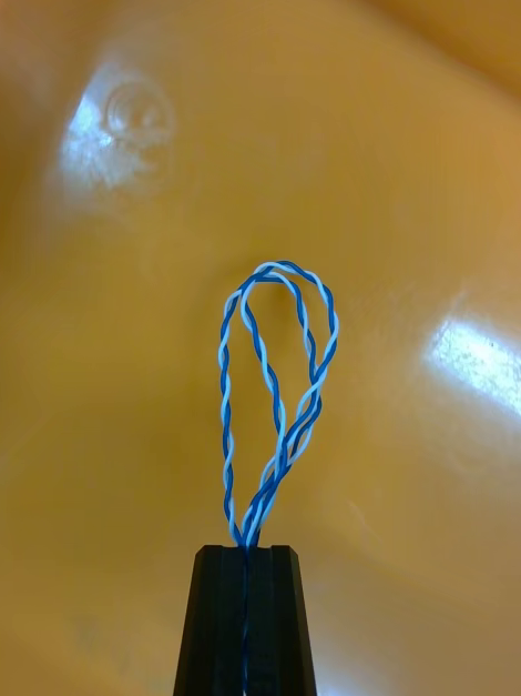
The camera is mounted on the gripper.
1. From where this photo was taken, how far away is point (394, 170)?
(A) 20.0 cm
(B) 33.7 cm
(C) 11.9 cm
(C)
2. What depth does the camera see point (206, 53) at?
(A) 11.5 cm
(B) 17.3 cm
(A)
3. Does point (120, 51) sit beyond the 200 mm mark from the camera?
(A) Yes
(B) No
(B)
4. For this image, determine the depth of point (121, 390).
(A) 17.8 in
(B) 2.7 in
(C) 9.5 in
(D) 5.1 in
(D)
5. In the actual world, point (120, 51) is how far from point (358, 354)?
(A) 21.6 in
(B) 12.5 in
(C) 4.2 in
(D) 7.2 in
(C)
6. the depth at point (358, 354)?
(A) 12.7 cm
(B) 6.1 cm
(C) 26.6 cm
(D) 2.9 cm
(A)
